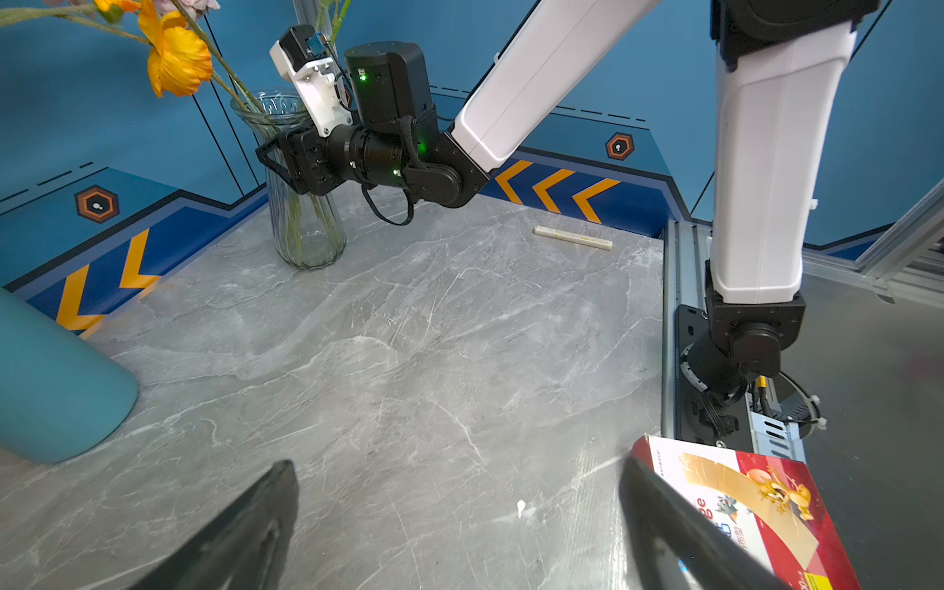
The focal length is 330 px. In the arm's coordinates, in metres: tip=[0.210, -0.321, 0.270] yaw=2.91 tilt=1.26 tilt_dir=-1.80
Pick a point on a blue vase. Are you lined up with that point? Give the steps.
Blue vase: pixel (67, 390)
Going straight down, the gripper lands: below the image
Gap right in the image ~ -0.366 m
Gap up in the image ~ 0.131 m
Image right, in the arm's axes = (cos(yaw), sin(yaw)) = (cos(2.91), sin(2.91)) = (-0.973, 0.230)
Image up, in the arm's axes = (-sin(yaw), cos(yaw)) = (-0.230, -0.973)
Move = gap right * image right + gap up * image up = -0.366 * (-0.973, 0.230) + 0.131 * (-0.230, -0.973) = (0.326, -0.212) m
Target = tip + move = (0.210, -0.321) + (0.326, -0.212) = (0.536, -0.533) m
Length of the move = sqrt(0.326**2 + (-0.212)**2) = 0.389 m
Lined up (within 0.02 m)? 0.389 >= 0.02, so no
